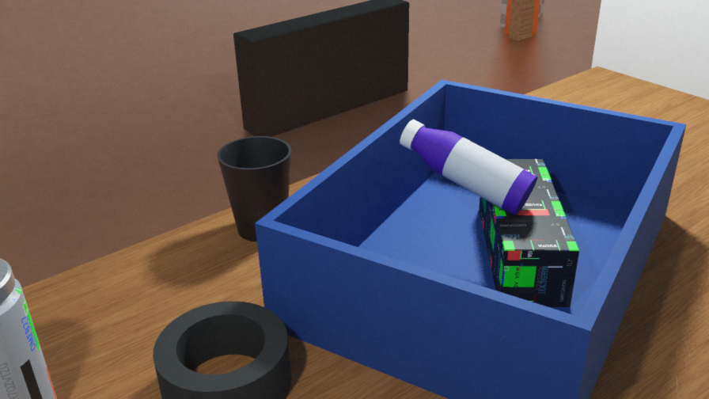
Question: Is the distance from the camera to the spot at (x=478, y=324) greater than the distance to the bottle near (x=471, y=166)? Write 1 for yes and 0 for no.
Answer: 0

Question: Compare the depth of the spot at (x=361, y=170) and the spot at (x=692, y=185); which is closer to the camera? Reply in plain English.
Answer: Of the two, the spot at (x=361, y=170) and the spot at (x=692, y=185), the one nearest the camera is the spot at (x=361, y=170).

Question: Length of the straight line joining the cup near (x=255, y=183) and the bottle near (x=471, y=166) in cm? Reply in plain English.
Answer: Between the cup near (x=255, y=183) and the bottle near (x=471, y=166), the distance is 23.5 centimetres.

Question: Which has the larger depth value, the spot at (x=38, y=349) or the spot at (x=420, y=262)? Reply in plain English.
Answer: Comparing the spot at (x=420, y=262) and the spot at (x=38, y=349), the more distant object is the spot at (x=420, y=262).

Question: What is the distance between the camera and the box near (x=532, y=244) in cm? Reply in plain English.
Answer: The box near (x=532, y=244) appears at a camera distance of 69.5 centimetres.

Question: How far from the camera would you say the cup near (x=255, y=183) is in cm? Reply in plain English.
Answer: Seen from the camera, the cup near (x=255, y=183) lies at a depth of 78.9 centimetres.

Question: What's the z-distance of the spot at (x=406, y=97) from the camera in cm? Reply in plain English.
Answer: From the viewpoint of this photo, the spot at (x=406, y=97) is 287.8 centimetres away.

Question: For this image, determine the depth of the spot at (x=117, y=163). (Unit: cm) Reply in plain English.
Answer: The depth of the spot at (x=117, y=163) is 244.0 centimetres.

